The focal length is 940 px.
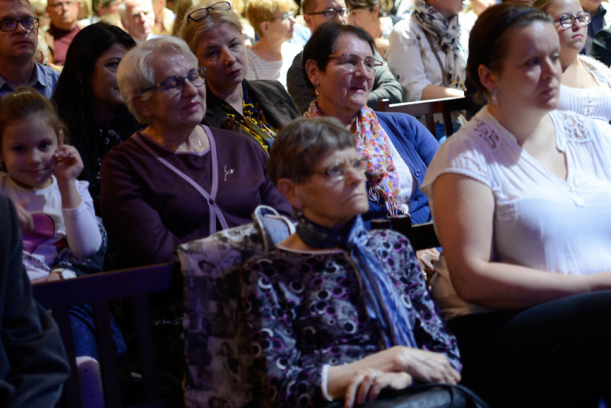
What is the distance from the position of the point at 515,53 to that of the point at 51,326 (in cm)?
116

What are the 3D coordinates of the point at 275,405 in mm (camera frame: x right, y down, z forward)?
(-57, 385, 1810)

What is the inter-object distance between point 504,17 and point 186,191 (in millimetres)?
896

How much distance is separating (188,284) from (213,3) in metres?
1.49

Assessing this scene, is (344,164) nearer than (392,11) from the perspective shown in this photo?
Yes

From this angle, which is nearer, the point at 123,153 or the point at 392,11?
the point at 123,153

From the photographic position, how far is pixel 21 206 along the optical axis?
2402mm

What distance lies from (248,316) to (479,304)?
55 centimetres

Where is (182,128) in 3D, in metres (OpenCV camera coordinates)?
(-0.33, -0.20, 2.50)

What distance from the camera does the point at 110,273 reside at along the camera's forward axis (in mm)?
1929

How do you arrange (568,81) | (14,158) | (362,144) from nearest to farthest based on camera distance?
(14,158)
(362,144)
(568,81)

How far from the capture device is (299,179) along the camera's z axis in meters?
1.89

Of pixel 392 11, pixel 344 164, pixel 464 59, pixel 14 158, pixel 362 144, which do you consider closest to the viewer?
pixel 344 164

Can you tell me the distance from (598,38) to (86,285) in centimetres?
331

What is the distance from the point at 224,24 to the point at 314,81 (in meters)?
0.40

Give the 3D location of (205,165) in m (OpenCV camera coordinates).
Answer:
(-0.26, -0.10, 2.47)

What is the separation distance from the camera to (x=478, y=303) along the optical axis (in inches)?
81.6

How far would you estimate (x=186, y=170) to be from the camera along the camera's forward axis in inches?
96.3

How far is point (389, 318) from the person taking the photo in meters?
1.87

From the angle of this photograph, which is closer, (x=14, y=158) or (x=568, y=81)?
(x=14, y=158)

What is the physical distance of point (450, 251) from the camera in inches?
80.7

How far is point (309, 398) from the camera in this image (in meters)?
1.79

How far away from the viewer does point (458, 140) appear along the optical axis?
213 centimetres
